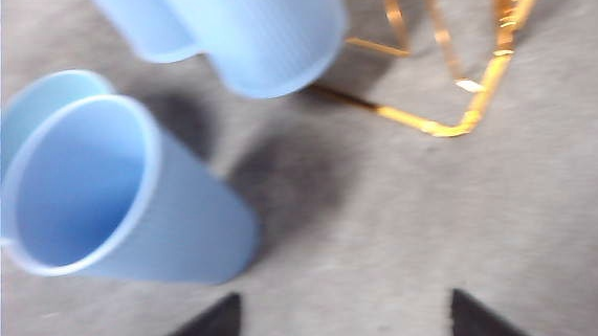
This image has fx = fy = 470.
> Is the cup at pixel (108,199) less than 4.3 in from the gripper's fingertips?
No.
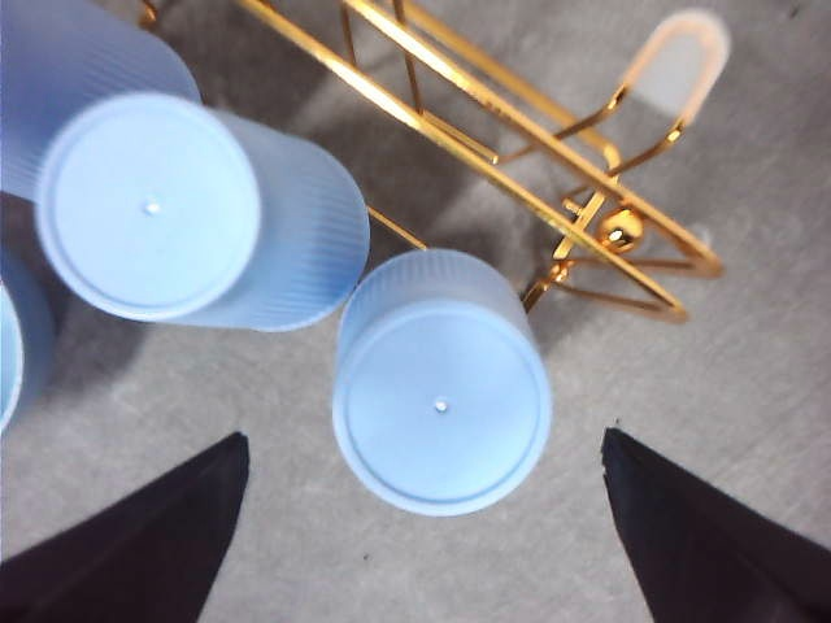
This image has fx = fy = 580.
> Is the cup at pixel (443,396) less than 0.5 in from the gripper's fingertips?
No.
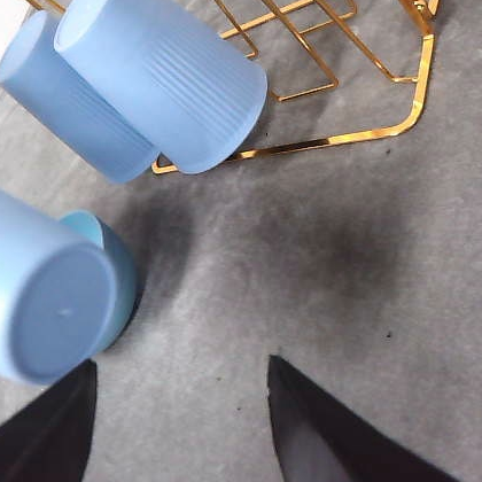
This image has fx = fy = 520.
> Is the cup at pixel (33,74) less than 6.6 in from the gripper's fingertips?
No.
